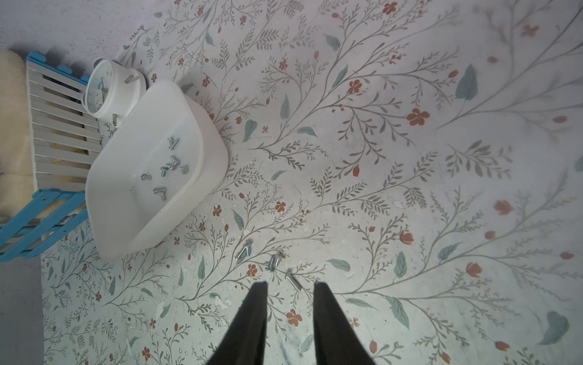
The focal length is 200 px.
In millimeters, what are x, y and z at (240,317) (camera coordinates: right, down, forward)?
(-17, 45, 72)

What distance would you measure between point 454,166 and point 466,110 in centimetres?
5.2

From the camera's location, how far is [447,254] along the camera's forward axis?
191mm

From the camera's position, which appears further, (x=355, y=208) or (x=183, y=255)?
(x=183, y=255)

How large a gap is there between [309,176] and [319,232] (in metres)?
0.064

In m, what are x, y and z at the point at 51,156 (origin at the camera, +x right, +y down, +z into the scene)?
(-0.423, -0.036, 0.362)

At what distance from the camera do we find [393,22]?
0.759 feet

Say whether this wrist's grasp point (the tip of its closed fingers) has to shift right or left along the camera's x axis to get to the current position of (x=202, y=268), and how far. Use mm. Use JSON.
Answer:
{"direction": "left", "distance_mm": 132}

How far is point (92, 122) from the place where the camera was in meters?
0.459

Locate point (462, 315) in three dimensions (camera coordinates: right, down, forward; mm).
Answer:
(156, 114, 183)

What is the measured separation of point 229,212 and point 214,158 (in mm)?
77

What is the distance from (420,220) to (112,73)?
51.3cm

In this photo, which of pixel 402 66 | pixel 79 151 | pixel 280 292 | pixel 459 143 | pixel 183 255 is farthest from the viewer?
pixel 79 151

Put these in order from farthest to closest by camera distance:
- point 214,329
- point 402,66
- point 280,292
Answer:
point 214,329
point 280,292
point 402,66

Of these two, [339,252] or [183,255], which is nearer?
[339,252]

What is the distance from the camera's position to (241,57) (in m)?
0.317

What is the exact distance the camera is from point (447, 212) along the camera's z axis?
19.5 centimetres

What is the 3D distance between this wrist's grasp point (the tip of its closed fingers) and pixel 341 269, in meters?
0.151

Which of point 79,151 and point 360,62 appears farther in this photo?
point 79,151

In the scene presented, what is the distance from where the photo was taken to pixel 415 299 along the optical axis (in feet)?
0.650

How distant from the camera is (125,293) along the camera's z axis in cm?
37.3

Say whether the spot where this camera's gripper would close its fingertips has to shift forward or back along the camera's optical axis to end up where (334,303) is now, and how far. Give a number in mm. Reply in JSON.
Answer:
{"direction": "back", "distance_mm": 17}

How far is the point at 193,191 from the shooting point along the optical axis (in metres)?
0.266

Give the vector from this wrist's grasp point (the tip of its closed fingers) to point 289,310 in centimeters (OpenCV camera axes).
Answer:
(0.0, 9.8, 15.2)

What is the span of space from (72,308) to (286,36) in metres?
0.657

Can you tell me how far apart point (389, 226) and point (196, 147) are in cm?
29.7

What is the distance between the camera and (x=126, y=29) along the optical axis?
0.454 m
